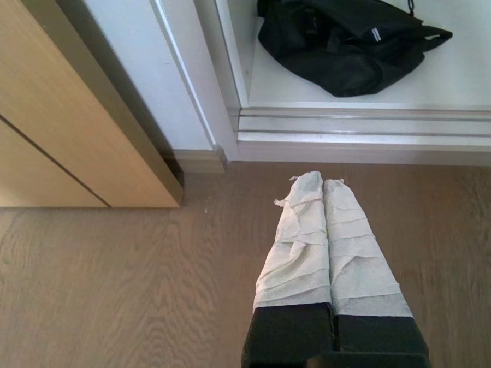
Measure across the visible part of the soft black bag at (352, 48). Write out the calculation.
Real span ≈ 38.2 cm
Opposite edges: (265, 48), (433, 48)
Span in the image = 433 - 265 = 168 px
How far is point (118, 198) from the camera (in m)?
0.696
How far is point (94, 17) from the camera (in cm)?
45.1
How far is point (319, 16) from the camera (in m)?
0.775
